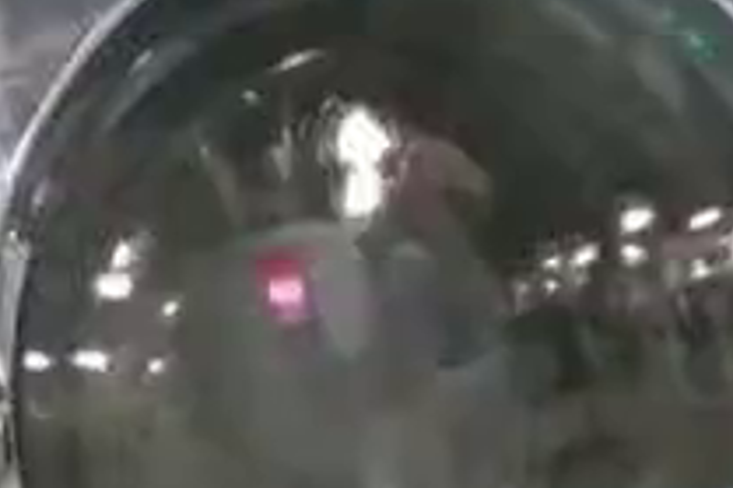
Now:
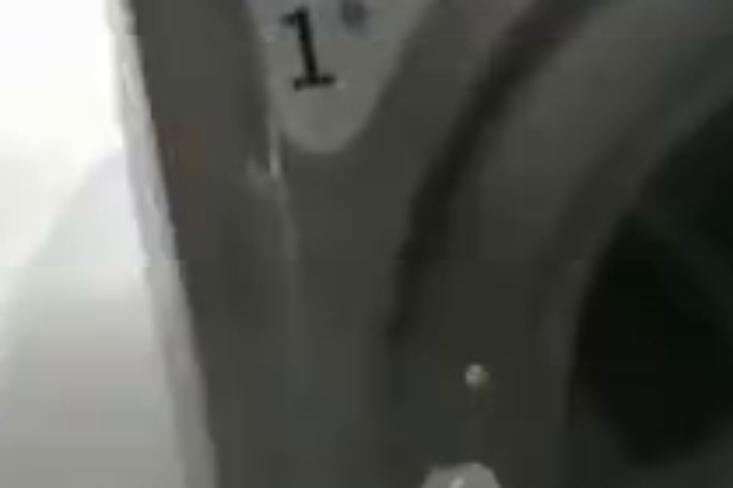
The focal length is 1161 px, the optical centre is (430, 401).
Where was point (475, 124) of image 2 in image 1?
out of view
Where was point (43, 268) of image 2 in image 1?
out of view
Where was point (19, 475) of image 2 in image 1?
out of view
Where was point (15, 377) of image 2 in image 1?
out of view
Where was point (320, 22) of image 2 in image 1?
out of view
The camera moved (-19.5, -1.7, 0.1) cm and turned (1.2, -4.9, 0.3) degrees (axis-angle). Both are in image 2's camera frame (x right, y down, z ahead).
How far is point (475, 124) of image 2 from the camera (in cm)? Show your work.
Same point in image 1: out of view, so can't triangulate
Depth by eye ~ 45.8 cm
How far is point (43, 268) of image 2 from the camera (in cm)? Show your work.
Same point in image 1: out of view, so can't triangulate
Depth by eye ~ 116.9 cm
